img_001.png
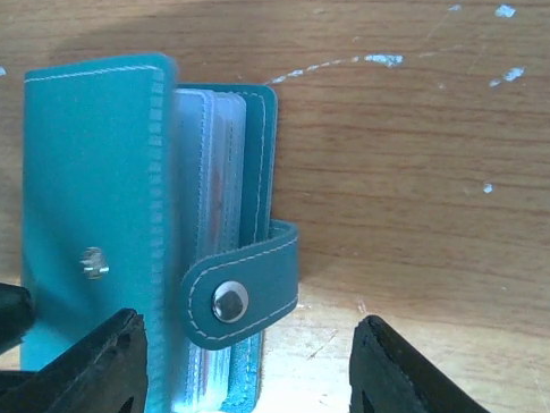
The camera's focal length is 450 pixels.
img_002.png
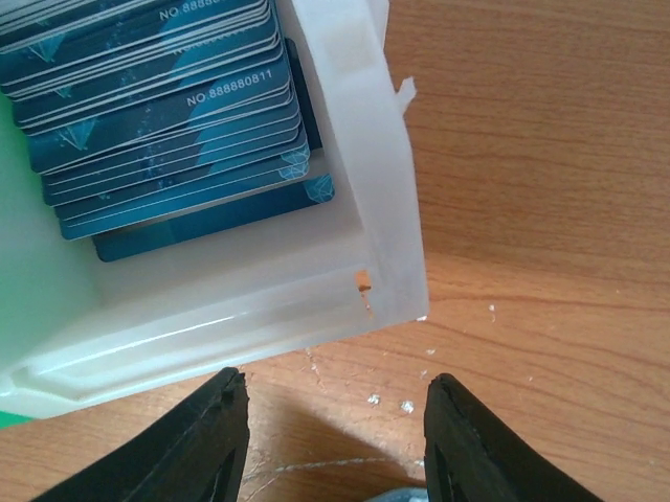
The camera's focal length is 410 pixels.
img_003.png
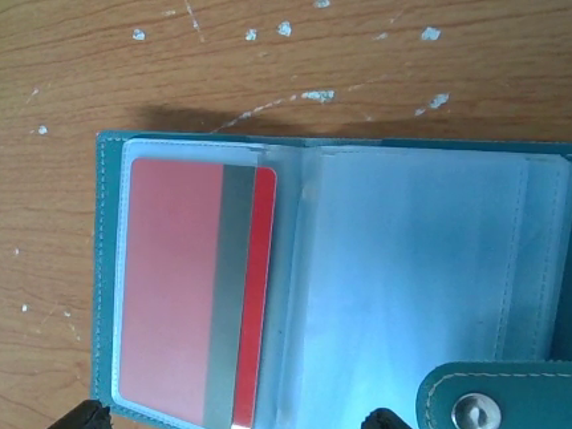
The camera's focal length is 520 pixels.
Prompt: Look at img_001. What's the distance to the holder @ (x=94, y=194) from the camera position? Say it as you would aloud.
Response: eleven centimetres

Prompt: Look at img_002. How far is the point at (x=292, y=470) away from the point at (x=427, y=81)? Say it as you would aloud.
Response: fifteen centimetres

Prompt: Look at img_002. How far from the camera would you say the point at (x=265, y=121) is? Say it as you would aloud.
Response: twelve centimetres

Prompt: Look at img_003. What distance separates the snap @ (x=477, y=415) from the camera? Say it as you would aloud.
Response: eleven centimetres

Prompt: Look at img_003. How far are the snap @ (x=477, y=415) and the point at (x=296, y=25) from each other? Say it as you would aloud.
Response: twelve centimetres

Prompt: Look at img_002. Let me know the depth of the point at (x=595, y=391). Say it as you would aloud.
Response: fourteen centimetres

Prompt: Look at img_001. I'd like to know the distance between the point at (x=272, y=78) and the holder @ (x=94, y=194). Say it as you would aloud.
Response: six centimetres

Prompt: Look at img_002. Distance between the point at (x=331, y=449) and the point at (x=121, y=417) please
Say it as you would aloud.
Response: eight centimetres

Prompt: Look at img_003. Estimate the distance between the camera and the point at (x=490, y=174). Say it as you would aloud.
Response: twelve centimetres

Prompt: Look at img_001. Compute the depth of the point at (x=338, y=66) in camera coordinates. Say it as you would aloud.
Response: thirteen centimetres

